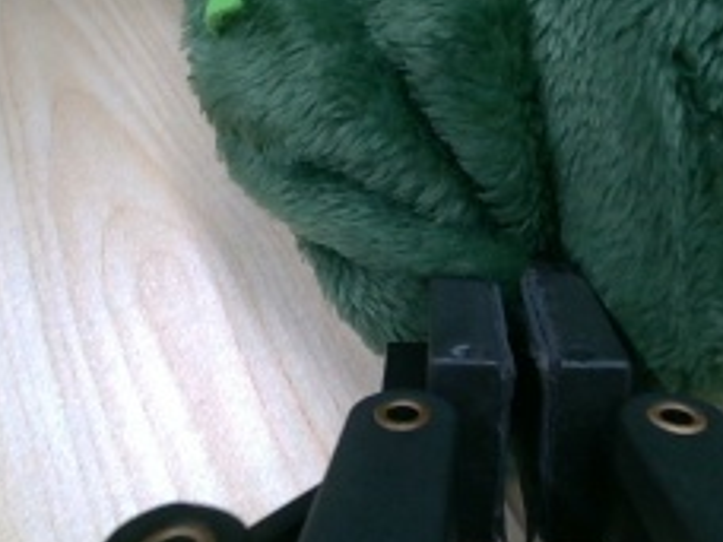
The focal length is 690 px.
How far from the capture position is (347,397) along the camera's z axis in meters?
0.117

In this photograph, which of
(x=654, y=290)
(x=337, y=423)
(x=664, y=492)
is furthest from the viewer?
(x=337, y=423)

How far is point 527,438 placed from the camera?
0.080 meters

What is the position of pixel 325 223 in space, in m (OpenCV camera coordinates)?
(-0.004, -0.006, 0.089)

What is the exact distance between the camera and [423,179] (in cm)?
8.4

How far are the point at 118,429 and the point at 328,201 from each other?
64 mm

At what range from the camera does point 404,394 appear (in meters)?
0.071

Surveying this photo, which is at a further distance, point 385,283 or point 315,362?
point 315,362

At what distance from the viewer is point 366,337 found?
105 millimetres

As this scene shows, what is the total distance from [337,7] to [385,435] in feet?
0.196

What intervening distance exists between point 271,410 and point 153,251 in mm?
42

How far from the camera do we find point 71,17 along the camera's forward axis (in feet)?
0.565

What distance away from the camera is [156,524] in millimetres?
61

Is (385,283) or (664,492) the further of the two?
(385,283)

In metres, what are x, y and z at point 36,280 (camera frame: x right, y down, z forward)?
(-0.063, 0.002, 0.142)

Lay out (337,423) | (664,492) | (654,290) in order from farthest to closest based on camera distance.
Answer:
(337,423), (654,290), (664,492)

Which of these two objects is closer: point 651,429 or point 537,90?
point 651,429

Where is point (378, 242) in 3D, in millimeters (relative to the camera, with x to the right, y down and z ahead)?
(2, -4, 88)

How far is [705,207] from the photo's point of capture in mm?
81

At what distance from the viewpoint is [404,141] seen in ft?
0.275

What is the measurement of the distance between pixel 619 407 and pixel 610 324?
0.036 ft

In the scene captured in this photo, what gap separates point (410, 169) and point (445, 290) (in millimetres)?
16
